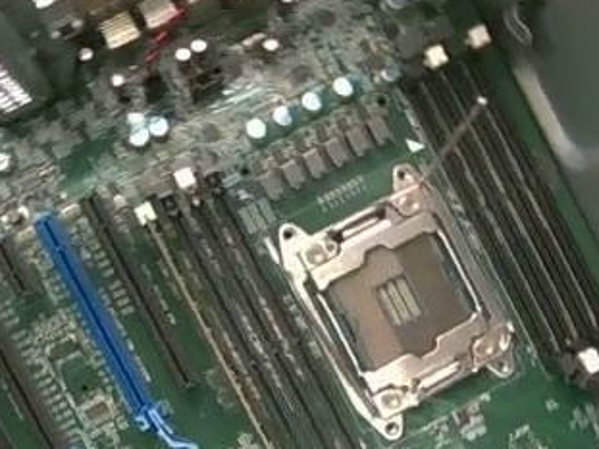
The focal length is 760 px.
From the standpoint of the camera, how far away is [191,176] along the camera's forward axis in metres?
0.30

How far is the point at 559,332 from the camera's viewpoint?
0.33 metres

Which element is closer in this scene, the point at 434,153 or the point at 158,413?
the point at 158,413

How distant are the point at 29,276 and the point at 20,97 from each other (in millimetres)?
71

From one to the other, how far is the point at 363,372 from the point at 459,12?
163mm

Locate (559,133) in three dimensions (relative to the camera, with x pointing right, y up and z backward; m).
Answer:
(0.113, 0.039, -0.339)

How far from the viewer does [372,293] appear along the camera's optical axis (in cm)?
32.4

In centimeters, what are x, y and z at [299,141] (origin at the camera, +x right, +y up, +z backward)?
(0.0, 3.5, -32.9)

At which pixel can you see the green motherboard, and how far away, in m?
[95, 376], 0.311 m

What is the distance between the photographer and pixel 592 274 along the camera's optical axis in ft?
1.10

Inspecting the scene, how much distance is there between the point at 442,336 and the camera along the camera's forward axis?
32.3 centimetres

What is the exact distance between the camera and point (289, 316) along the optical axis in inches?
12.47

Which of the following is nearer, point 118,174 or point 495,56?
point 118,174

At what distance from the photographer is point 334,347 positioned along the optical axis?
1.052 ft

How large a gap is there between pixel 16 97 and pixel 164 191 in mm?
67

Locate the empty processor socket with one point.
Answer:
(393, 295)

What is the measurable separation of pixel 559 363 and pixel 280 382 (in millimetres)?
116

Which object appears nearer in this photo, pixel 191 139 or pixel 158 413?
pixel 158 413

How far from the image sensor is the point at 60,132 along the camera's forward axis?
319mm
